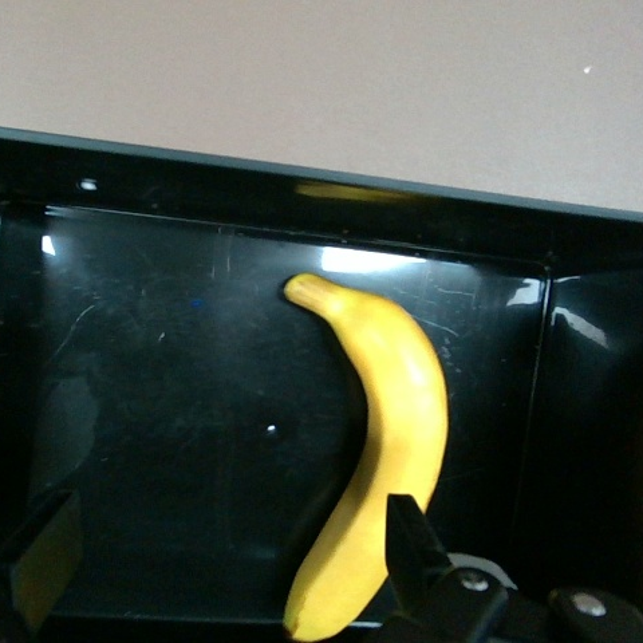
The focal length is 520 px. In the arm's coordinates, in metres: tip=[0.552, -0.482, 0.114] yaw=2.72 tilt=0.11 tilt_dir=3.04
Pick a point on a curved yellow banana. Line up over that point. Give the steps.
Curved yellow banana: at (343, 569)
Going straight down, the gripper lands at: (224, 432)
Offset right in the image ≈ 0.055 m
Offset up in the image ≈ -0.062 m
Image right, in the arm's axes = (cos(yaw), sin(yaw)) = (cos(2.72), sin(2.72)) = (-0.912, 0.409)
Image up, in the arm's axes = (-sin(yaw), cos(yaw)) = (-0.409, -0.912)
Move = offset right × image right + offset up × image up = 0.055 × (-0.912, 0.409) + (-0.062) × (-0.409, -0.912) = (-0.025, 0.079) m
Goal = tip + move = (0.552, -0.482) + (-0.025, 0.079) = (0.527, -0.403) m
Length of the move = √((-0.025)² + 0.079²) = 0.083 m
Already lined up (within 0.02 m)? 0.083 ≥ 0.02, so no
